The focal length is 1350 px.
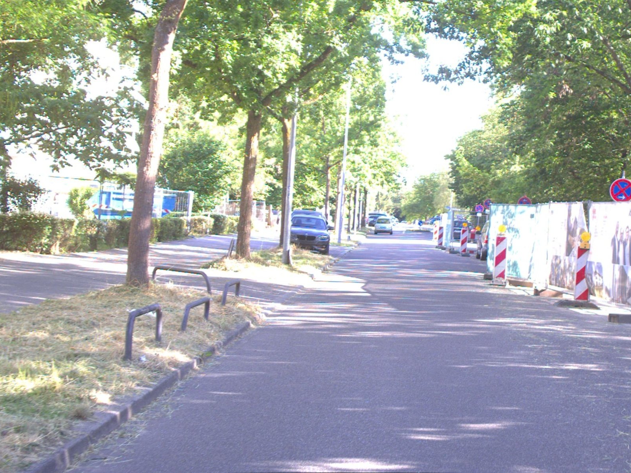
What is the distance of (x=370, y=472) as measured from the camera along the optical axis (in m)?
8.15

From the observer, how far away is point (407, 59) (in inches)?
1655

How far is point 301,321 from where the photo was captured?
19.6 meters

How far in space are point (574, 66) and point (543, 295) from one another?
15.0 m

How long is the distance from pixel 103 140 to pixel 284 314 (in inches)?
682

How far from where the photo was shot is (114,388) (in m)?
10.5

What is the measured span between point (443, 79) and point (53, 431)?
2941 centimetres

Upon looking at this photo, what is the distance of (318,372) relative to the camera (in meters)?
13.3

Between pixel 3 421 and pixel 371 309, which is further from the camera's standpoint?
pixel 371 309

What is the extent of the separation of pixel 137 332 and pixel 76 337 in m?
0.66

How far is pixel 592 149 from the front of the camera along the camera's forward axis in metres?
49.0

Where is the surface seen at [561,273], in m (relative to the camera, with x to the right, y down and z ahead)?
(5.19, 0.77, 28.39)

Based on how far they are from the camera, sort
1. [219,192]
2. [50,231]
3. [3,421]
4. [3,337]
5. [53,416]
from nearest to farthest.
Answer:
[3,421]
[53,416]
[3,337]
[50,231]
[219,192]

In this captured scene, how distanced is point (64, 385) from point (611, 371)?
21.2ft

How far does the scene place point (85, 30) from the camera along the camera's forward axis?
26985mm

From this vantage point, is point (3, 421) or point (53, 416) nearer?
point (3, 421)

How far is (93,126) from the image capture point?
37.0 meters

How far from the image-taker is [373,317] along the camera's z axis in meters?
20.6

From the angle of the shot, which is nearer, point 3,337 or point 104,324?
point 3,337

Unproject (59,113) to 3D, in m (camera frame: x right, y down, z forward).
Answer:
(-7.22, -3.46, 38.24)

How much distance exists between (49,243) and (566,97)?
20510 mm

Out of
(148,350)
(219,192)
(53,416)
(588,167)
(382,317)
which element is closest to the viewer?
(53,416)

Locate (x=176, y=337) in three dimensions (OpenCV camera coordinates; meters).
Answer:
(-1.46, 1.05, 14.20)
